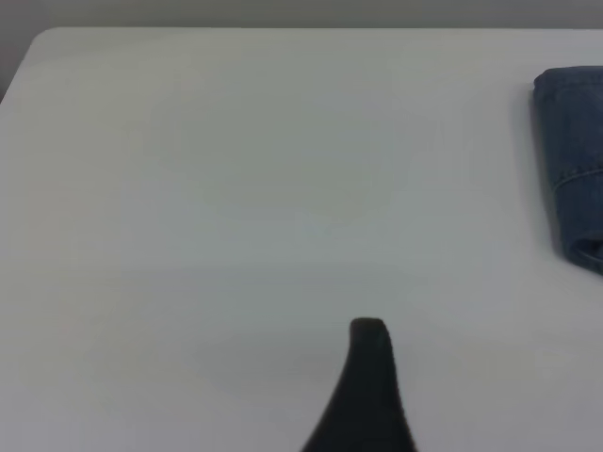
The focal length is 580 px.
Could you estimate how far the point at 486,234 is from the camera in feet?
1.724

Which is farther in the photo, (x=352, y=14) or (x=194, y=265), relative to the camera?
(x=352, y=14)

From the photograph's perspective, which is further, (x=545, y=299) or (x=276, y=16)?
(x=276, y=16)

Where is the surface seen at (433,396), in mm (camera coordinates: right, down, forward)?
(95, 124, 439)

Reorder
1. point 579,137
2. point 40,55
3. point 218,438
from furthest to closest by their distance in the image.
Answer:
point 40,55 → point 579,137 → point 218,438

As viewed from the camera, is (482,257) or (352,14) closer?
(482,257)

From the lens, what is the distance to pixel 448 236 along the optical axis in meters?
0.524

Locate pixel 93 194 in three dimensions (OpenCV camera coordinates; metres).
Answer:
(-0.205, -0.037, 0.556)

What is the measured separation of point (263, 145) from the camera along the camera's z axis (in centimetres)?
59.4

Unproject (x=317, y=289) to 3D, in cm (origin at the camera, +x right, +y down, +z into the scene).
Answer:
(0.8, 4.8, 49.3)

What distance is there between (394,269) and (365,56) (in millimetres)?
293

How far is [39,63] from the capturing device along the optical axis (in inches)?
26.47

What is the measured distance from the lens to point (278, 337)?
18.37 inches

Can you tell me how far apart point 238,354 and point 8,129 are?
1.191 feet

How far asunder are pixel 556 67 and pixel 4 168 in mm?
602

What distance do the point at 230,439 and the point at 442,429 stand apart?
15.4 centimetres

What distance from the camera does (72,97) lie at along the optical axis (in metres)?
0.638

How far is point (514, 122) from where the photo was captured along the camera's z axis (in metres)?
0.609

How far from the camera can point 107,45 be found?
0.691 m

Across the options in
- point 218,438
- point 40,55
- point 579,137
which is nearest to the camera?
point 218,438

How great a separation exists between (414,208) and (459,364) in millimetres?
156

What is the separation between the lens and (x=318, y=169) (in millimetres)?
573

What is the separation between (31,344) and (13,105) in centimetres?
29.8
